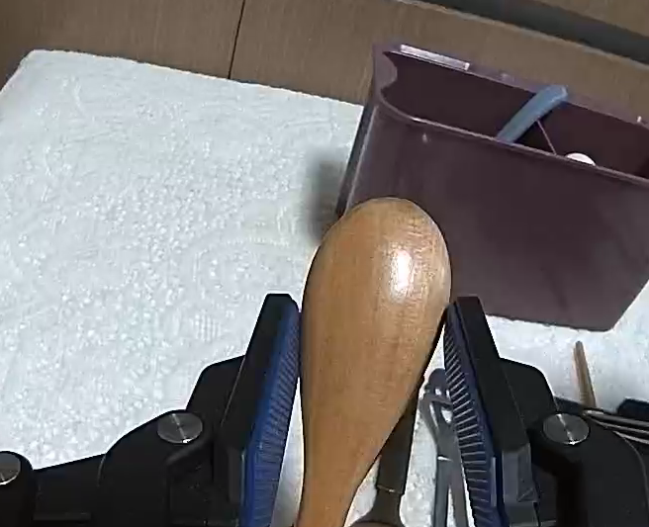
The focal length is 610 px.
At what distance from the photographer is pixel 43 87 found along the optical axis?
1.259 feet

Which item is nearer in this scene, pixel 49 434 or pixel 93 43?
pixel 49 434

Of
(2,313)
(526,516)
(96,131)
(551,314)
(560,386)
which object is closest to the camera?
(526,516)

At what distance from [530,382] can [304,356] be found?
44 mm

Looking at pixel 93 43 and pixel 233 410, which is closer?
pixel 233 410

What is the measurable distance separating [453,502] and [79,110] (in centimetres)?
32.3

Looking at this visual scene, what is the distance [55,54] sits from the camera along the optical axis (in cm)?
42.3

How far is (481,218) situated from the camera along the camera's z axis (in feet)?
0.93

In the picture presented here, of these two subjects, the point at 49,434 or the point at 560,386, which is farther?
the point at 560,386

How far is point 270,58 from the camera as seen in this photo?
46.0 cm

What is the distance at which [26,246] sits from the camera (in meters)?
0.28

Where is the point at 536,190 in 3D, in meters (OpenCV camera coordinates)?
(0.098, -0.032, 0.269)

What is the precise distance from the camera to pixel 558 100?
0.999ft

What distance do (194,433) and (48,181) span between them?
0.28 m

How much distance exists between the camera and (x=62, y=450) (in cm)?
21.1

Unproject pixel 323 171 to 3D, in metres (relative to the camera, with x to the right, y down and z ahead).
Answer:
(-0.001, -0.060, 0.393)

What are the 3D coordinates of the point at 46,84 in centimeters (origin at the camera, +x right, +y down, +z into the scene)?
(-20.1, -11.9, 38.7)

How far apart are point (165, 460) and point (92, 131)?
12.97 inches

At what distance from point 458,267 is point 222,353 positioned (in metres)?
0.12

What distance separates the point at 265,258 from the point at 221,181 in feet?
0.22

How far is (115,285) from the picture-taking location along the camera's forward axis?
278 mm

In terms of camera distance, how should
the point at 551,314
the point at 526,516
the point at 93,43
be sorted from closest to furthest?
the point at 526,516 < the point at 551,314 < the point at 93,43

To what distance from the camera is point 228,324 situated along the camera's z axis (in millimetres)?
280
